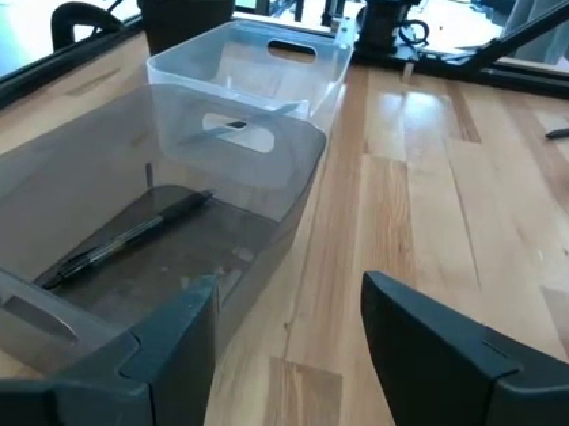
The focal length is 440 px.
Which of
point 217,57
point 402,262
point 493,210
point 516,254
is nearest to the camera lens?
point 402,262

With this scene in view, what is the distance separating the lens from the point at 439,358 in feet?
0.238

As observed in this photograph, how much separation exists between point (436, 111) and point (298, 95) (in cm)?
18.5

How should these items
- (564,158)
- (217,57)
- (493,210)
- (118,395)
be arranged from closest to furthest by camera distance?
(118,395) < (493,210) < (217,57) < (564,158)

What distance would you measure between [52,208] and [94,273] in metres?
0.047

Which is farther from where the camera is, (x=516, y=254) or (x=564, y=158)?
(x=564, y=158)

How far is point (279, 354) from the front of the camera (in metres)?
0.243

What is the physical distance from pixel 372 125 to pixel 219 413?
15.07 inches

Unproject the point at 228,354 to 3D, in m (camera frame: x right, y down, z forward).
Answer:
(-0.031, 0.077, 0.237)

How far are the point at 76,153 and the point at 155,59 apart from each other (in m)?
0.118

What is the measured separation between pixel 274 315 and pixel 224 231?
8.3 centimetres

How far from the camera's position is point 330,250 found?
322mm

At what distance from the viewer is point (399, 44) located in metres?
0.701

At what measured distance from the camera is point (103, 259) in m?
0.271

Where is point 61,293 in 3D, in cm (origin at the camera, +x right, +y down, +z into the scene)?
(-13.2, 4.8, 24.8)

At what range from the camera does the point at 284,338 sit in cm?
25.3

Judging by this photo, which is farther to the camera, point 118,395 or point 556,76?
point 556,76

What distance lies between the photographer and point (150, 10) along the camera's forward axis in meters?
0.490

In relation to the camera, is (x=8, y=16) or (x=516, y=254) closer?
(x=516, y=254)

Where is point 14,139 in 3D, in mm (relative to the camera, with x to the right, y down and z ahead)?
(-245, -67, 378)

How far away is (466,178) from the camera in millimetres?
440

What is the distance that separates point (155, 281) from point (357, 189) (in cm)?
20.1

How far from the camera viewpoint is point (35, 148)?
23.3 centimetres
